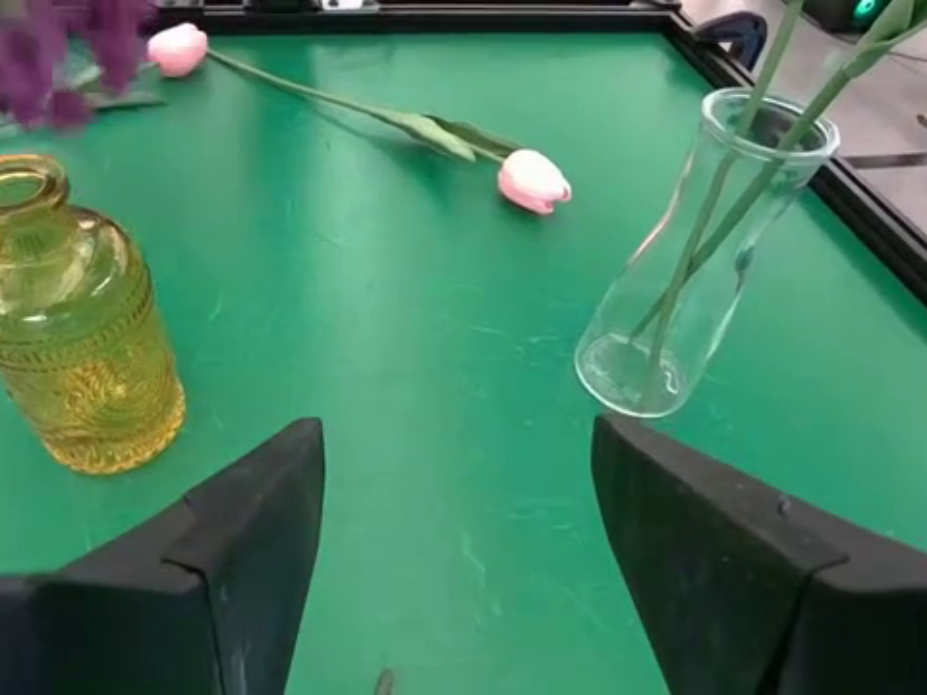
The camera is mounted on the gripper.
To reach the vase @ (55, 300), the hand has to go left.
Counting only the direction the gripper points, the vase @ (55, 300) is ahead of the jaw tips by 10.1cm.
